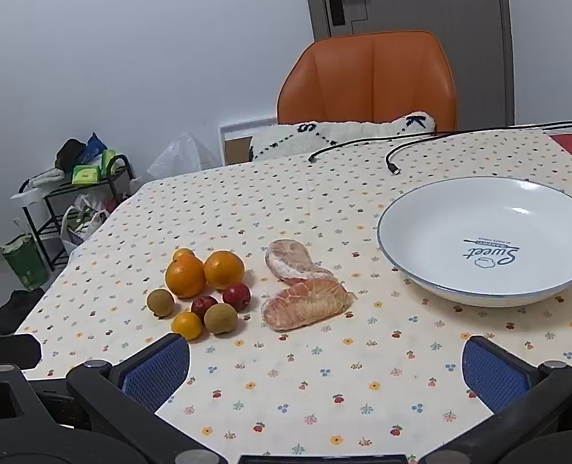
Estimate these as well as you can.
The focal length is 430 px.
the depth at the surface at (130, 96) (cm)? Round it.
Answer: 188 centimeters
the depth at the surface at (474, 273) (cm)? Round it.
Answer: 34 centimeters
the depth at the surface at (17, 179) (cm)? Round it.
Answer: 214 centimeters
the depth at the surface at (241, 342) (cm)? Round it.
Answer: 34 centimeters
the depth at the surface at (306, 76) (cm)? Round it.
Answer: 108 centimeters
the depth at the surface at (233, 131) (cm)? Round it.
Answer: 191 centimeters
